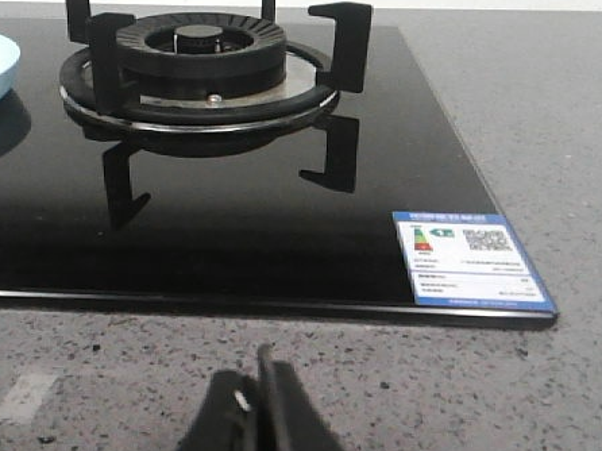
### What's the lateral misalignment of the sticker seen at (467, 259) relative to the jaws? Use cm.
8.1 centimetres to the right

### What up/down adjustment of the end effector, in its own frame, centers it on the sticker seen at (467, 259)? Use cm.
2.6 centimetres down

